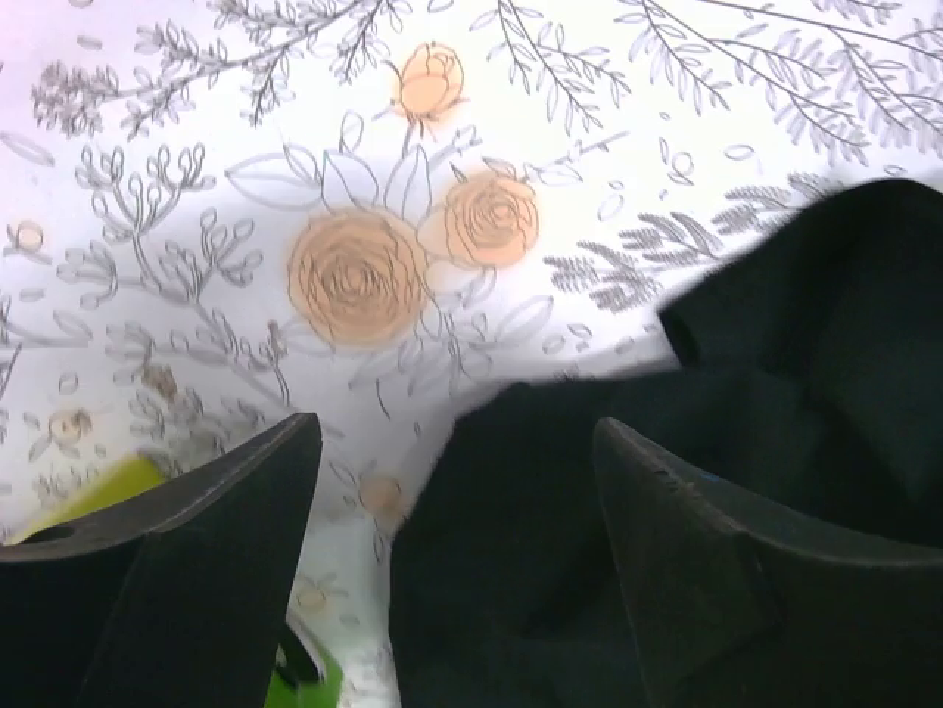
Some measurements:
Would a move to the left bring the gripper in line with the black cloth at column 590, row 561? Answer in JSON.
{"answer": false}

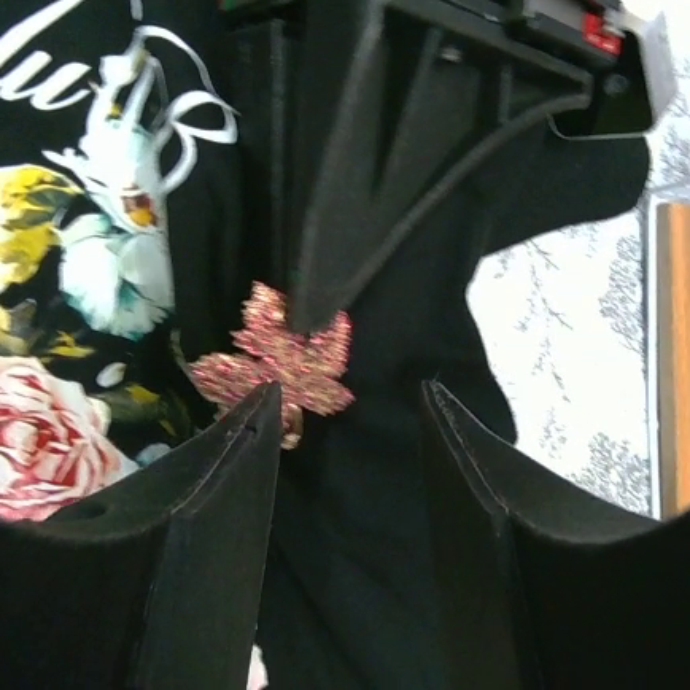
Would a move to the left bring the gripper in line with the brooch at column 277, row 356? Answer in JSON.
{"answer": true}

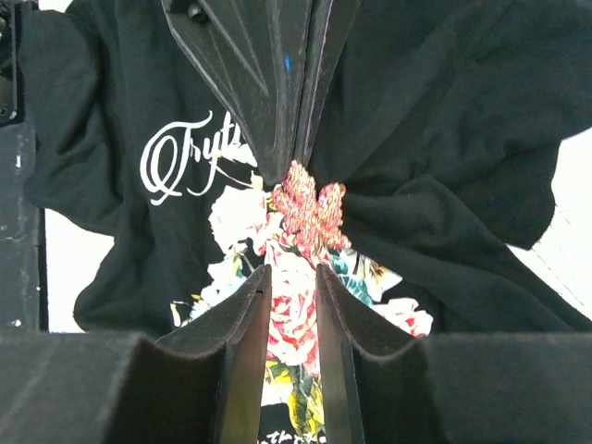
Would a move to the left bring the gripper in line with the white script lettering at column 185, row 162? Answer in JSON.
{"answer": true}

